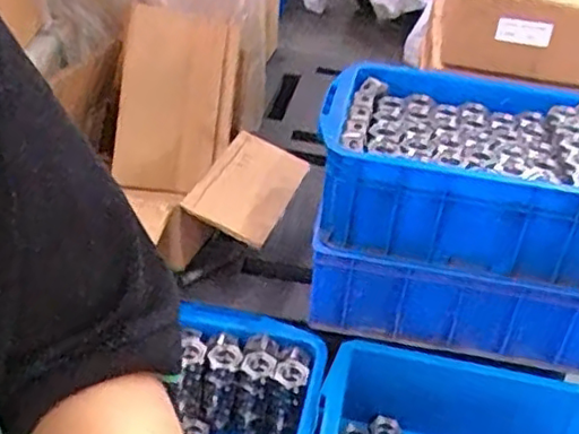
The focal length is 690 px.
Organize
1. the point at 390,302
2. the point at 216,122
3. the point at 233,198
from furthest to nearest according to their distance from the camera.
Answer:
1. the point at 216,122
2. the point at 233,198
3. the point at 390,302

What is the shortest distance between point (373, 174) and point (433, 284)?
17.9 centimetres

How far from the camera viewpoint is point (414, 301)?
3.106ft

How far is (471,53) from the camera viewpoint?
3.894ft

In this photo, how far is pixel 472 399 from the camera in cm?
99.7

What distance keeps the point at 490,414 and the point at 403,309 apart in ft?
0.694

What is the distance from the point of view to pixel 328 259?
95.5 centimetres

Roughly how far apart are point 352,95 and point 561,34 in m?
0.366

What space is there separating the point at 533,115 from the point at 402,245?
317 millimetres

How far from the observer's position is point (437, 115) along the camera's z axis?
1040 mm

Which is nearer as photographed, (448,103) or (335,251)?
(335,251)

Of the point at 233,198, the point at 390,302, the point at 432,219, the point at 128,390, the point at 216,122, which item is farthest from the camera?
the point at 216,122

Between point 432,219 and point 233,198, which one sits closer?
point 432,219

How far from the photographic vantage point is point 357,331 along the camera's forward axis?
0.987m

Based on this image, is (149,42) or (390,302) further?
(149,42)

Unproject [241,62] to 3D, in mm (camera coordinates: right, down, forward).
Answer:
(-84, -271, 1221)

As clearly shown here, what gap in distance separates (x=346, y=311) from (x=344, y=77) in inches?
13.50

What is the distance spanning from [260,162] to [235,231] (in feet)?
0.603

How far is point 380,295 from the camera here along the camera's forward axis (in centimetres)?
95.8

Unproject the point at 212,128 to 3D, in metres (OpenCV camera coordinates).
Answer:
(-0.134, -0.153, 1.206)

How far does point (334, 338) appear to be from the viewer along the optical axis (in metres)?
0.983

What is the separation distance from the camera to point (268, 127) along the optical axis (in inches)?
63.32

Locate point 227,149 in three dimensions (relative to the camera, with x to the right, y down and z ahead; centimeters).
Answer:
(-10.3, -11.3, 117.2)
